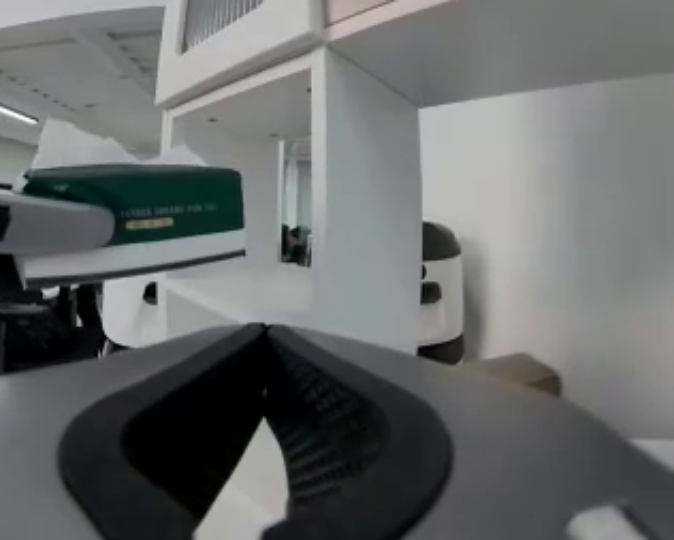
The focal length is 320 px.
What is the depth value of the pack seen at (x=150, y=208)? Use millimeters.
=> about 186 mm
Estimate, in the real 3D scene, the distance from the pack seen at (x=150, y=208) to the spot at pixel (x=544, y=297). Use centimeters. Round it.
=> about 107 cm
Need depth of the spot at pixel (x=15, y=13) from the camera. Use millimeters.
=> about 1120 mm
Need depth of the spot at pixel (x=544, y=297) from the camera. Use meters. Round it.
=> about 0.95 m
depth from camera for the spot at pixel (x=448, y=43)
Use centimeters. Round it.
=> about 23 cm
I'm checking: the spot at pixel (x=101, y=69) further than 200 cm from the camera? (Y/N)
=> Y
